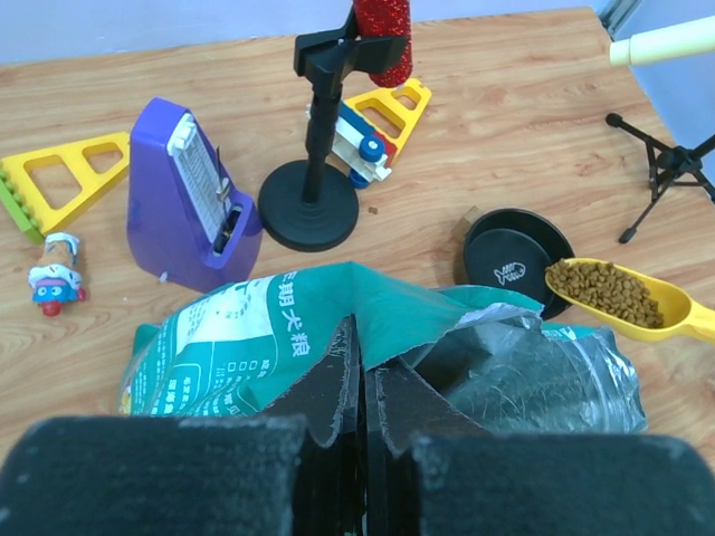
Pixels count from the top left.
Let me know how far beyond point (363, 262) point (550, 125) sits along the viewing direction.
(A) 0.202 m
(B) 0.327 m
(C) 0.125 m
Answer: (C)
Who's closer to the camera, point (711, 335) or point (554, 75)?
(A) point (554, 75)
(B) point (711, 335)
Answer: (B)
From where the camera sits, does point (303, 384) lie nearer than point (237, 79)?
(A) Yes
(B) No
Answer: (A)
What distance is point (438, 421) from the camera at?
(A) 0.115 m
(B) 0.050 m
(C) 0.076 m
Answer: (C)
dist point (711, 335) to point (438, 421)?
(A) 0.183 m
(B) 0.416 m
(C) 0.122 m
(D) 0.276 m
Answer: (B)
